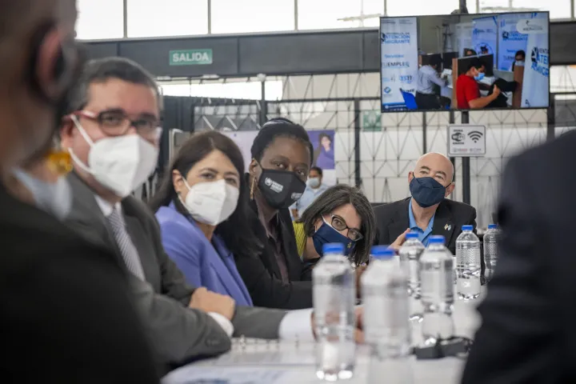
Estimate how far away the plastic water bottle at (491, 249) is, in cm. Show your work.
Opposite edges: (491, 223), (488, 281)
Actual size: about 40.2 cm
Size in pixels = sqrt((491 - 488)^2 + (281 - 223)^2) = 58 px
Focal length: about 790 px
Depth = focal length * actual size / size in pixels = 790 * 40.2 / 58 = 547.6 cm
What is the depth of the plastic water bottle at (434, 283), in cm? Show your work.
Opposite edges: (431, 235), (436, 344)
Actual size: about 32.6 cm
Size in pixels = sqrt((436 - 431)^2 + (344 - 235)^2) = 109 px
Depth = focal length * actual size / size in pixels = 790 * 32.6 / 109 = 236.3 cm
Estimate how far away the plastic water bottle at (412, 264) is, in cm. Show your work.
Opposite edges: (416, 231), (410, 296)
Actual size: about 27.9 cm
Size in pixels = sqrt((416 - 410)^2 + (296 - 231)^2) = 65 px
Depth = focal length * actual size / size in pixels = 790 * 27.9 / 65 = 339.1 cm
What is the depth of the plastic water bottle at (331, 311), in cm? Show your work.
Opposite edges: (332, 242), (336, 380)
Actual size: about 32.9 cm
Size in pixels = sqrt((336 - 332)^2 + (380 - 242)^2) = 138 px
Depth = focal length * actual size / size in pixels = 790 * 32.9 / 138 = 188.3 cm
